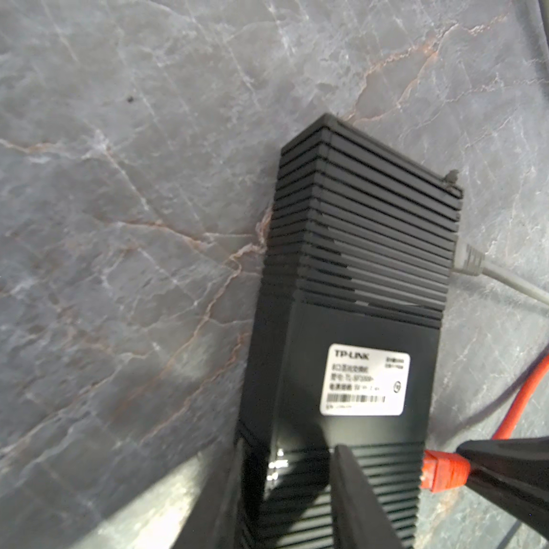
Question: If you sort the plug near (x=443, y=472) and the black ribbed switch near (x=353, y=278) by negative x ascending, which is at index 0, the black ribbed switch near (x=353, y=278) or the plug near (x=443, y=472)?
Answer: the plug

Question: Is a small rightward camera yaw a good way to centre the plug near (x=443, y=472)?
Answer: yes

